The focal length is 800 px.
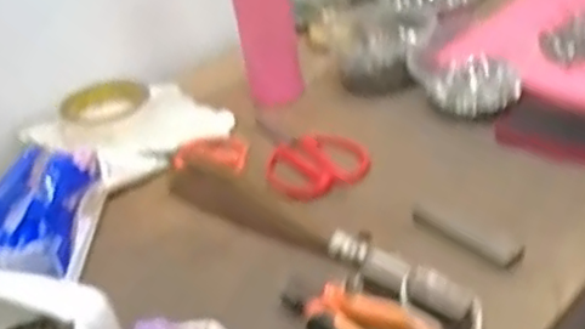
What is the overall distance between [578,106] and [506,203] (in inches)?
7.43

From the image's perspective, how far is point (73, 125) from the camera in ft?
2.951

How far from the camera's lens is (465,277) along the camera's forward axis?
0.635m

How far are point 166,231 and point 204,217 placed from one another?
0.120ft

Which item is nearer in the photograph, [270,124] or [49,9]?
[270,124]

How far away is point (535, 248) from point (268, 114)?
0.370m

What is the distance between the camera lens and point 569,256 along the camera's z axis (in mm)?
637

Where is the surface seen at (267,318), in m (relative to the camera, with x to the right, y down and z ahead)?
(-0.019, 0.123, 0.636)

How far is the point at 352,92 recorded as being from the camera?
0.907 m

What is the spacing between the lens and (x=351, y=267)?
2.189 feet

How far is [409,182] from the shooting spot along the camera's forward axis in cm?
75.5

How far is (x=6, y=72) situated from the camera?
0.973 metres

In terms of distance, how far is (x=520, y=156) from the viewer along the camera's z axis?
0.769m

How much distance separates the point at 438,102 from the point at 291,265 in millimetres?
274

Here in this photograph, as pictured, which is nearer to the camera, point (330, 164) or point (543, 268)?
point (543, 268)

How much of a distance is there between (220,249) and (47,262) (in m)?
0.144

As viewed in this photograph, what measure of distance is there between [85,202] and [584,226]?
44.7cm

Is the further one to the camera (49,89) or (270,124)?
(49,89)

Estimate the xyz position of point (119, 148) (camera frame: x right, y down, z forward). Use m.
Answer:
(-0.178, -0.016, 0.854)

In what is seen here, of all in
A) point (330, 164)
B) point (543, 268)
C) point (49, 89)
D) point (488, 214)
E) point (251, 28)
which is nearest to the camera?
point (543, 268)

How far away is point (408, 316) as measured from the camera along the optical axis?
1.936 feet

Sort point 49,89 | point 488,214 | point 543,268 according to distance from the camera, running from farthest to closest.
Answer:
point 49,89 → point 488,214 → point 543,268

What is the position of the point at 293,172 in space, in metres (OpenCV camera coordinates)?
(0.001, 0.009, 0.795)
